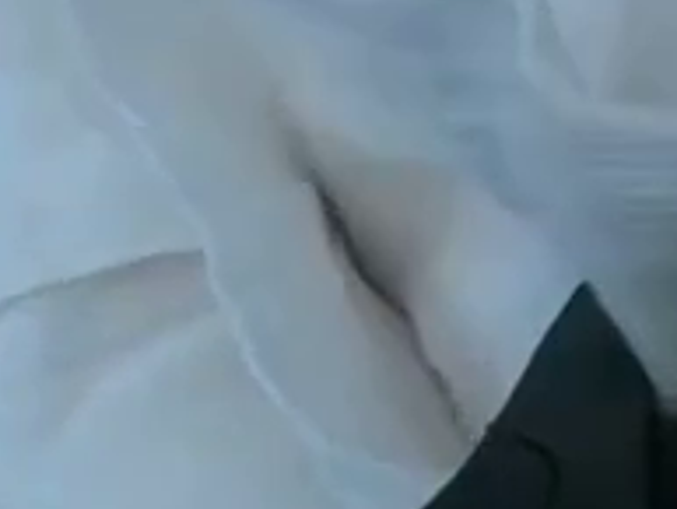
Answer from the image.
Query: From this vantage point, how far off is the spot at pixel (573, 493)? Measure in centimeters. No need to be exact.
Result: Approximately 7 cm.
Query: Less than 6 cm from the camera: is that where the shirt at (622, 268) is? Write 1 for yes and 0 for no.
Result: 0
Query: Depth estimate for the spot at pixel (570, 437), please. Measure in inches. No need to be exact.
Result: Close to 3 in.
